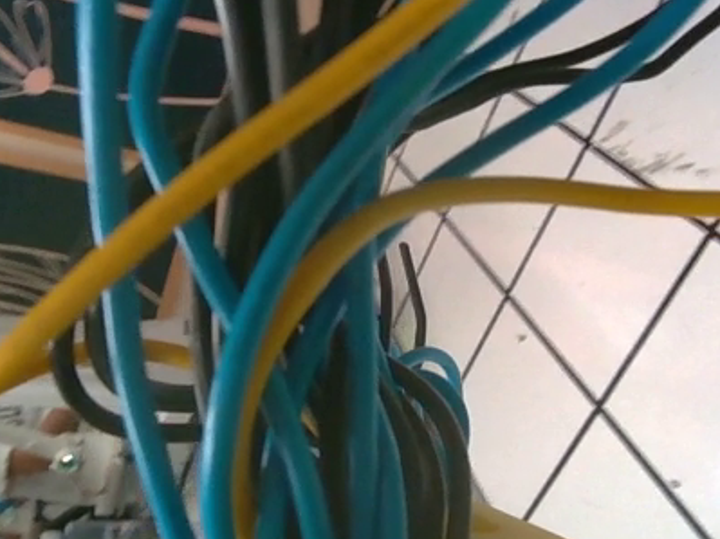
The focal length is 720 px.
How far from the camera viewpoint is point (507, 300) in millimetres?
423

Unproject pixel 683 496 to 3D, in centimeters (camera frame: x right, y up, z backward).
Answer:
(13.5, -9.5, -29.4)

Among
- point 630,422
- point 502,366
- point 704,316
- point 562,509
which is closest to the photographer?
point 704,316

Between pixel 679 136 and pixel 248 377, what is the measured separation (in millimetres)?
317

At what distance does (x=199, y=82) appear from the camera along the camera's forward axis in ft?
2.272

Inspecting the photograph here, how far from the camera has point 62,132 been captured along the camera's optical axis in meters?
0.677

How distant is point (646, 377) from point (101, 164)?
0.308 metres

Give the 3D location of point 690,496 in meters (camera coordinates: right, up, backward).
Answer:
(0.137, -0.094, -0.291)

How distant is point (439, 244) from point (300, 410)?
0.443 meters

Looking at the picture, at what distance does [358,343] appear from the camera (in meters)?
0.069

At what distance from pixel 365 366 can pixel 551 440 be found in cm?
32.8

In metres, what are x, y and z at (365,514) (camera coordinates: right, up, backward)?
(0.001, -0.023, -0.068)

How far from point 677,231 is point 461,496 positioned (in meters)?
0.280

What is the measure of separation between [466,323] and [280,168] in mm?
406

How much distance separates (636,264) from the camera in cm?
33.9

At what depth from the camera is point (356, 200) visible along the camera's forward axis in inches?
2.58

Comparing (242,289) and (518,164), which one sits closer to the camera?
(242,289)

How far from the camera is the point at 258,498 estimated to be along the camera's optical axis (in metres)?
0.066

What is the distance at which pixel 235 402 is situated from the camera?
0.204ft

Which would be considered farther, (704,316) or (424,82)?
(704,316)

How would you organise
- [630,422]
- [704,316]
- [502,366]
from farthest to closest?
[502,366]
[630,422]
[704,316]

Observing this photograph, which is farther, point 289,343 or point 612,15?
point 612,15

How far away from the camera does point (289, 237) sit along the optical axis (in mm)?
61
